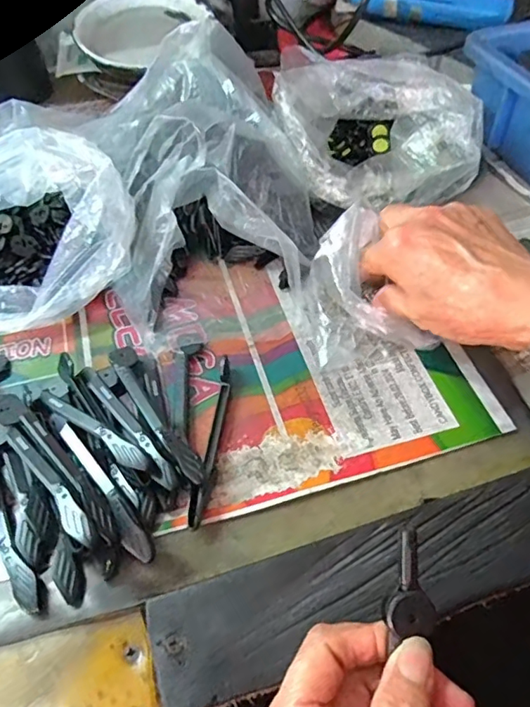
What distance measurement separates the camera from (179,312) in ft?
1.207

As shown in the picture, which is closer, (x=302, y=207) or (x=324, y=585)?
(x=324, y=585)

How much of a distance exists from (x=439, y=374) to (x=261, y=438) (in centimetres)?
12.1

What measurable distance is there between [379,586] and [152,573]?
4.33 inches

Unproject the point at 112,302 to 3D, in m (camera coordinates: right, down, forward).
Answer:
(-0.108, -0.036, 0.374)

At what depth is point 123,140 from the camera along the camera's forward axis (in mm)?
425

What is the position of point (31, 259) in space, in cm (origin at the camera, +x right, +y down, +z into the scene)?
(-16.0, -6.4, 36.4)

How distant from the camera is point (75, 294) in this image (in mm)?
349

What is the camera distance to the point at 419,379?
0.333m

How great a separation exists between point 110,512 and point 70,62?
0.492 m

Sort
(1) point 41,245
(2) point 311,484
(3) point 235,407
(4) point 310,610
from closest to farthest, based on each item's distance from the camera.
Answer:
(4) point 310,610 < (2) point 311,484 < (3) point 235,407 < (1) point 41,245

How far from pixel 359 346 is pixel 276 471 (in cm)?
10.4

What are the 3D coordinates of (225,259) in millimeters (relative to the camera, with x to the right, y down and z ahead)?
(-30, -71, 400)

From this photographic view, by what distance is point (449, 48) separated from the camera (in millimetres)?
544

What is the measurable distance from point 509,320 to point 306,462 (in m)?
0.129

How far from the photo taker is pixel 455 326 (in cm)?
27.9

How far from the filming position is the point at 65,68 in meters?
0.549

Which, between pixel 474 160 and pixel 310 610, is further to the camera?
pixel 474 160

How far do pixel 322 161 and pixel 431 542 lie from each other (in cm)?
27.2

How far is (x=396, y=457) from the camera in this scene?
301 mm

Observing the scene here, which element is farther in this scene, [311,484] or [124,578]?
[311,484]

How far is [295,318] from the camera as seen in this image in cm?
36.2

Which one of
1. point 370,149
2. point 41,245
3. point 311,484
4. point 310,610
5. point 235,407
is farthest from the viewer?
point 370,149
